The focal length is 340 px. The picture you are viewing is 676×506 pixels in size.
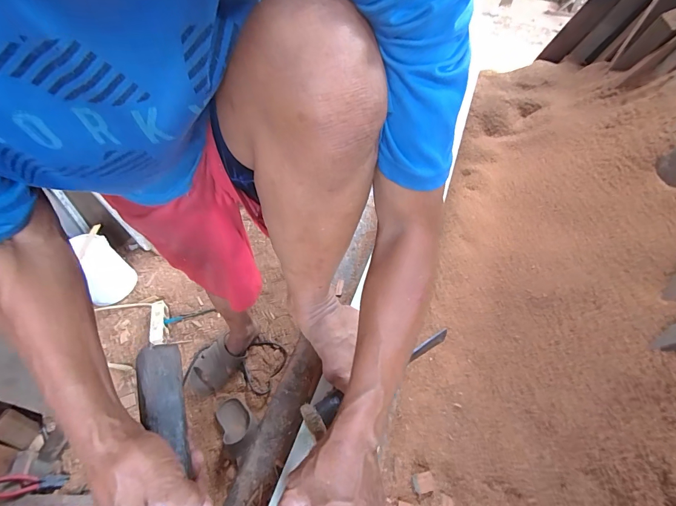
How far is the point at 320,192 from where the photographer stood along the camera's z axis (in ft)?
0.927

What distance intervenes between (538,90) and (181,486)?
1.793 meters

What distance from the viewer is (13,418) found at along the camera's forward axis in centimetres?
94.0

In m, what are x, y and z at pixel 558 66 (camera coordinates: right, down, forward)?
(1.054, -0.894, 1.648)

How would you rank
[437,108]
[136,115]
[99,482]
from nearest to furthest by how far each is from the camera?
[136,115] < [437,108] < [99,482]

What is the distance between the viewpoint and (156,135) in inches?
9.70

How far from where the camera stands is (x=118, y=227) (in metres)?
1.320

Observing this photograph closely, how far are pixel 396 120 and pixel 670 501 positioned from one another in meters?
0.715

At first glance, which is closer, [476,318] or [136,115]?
[136,115]

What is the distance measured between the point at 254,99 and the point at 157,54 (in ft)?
0.195

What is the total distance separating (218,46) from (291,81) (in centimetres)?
4.7

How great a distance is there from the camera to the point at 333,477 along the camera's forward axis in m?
0.329

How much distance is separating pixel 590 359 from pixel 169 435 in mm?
760

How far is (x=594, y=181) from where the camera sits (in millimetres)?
987

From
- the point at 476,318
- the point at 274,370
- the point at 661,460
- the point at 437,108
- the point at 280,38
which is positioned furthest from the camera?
the point at 274,370

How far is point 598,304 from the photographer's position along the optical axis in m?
0.756

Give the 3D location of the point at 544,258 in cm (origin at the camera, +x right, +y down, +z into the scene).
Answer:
(53.2, 1.3, 88.6)

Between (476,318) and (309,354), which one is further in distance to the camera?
(476,318)

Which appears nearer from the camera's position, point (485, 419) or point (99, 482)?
point (99, 482)

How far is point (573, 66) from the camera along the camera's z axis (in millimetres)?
1601

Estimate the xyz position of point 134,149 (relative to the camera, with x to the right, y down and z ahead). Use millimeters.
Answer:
(-153, -78, 259)

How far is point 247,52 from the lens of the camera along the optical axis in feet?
0.693

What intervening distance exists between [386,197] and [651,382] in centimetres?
66.6
